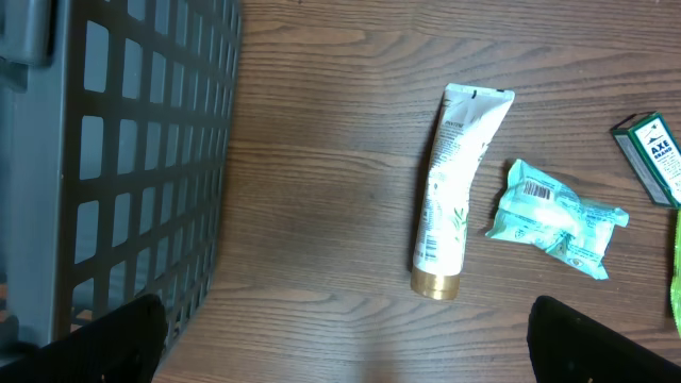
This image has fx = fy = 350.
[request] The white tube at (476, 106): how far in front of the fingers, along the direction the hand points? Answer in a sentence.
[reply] The approach-axis offset between the TCP and the white tube at (476, 106) is 24.3 centimetres.
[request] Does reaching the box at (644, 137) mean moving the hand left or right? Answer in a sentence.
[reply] To reach the box at (644, 137), the hand has to go right.
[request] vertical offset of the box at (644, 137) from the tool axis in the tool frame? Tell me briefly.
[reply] It's 2.4 centimetres down.
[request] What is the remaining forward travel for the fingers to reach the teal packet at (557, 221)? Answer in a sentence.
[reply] The axial distance from the jaws to the teal packet at (557, 221) is 20.8 centimetres.
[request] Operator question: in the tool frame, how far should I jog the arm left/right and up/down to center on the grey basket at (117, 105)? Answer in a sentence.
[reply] The gripper should go 9.7 centimetres to the left and 4.0 centimetres up.
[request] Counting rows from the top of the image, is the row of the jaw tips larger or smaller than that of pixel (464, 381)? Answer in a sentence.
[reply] The row number is smaller for the jaw tips.
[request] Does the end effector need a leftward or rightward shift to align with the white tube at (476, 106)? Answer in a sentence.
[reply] The lateral correction needed for the white tube at (476, 106) is to the right.
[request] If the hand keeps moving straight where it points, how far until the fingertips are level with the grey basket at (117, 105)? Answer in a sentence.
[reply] The forward offset of the grey basket at (117, 105) from the gripper's fingertips along the tool axis is 8.0 centimetres.
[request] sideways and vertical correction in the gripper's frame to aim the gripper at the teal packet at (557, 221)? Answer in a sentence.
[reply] The gripper should go 20.3 centimetres to the right and 9.5 centimetres down.
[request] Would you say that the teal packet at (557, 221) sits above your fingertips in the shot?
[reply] Yes.
